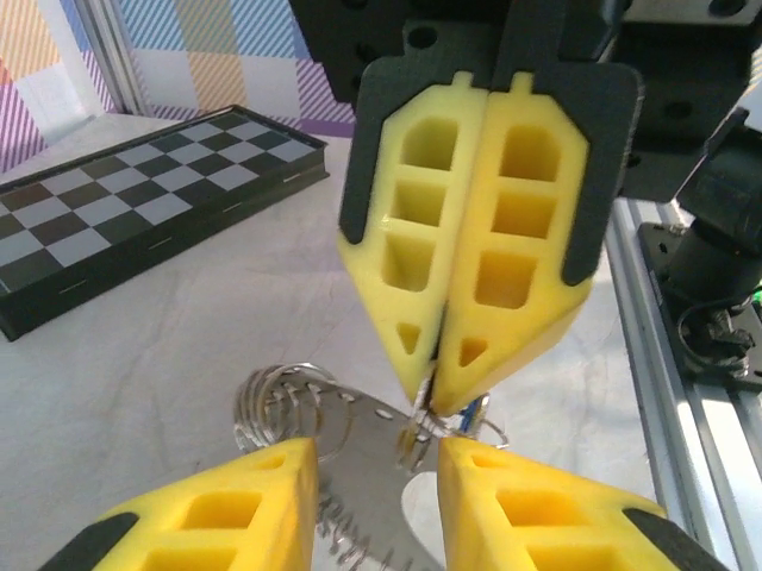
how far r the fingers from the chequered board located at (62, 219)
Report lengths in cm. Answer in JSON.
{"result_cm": 44.8}

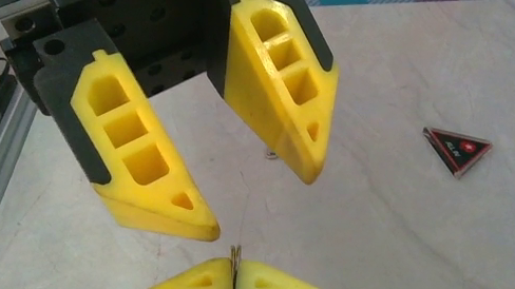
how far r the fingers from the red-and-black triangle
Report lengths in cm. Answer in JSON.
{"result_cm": 40.2}

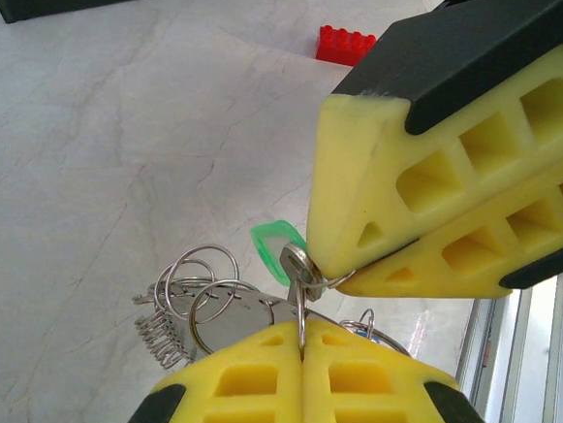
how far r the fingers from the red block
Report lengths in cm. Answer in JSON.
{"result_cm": 36.3}

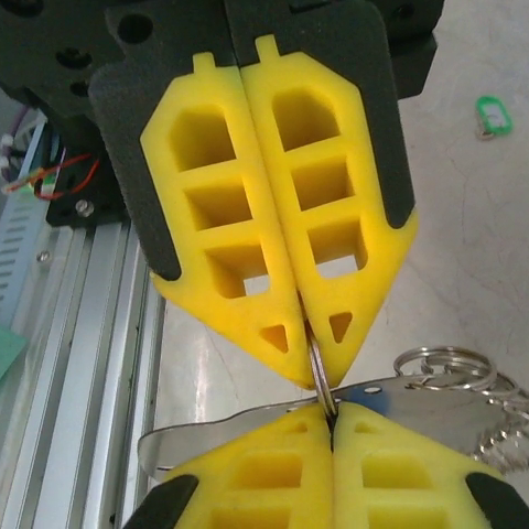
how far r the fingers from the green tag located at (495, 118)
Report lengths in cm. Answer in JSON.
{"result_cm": 34.7}

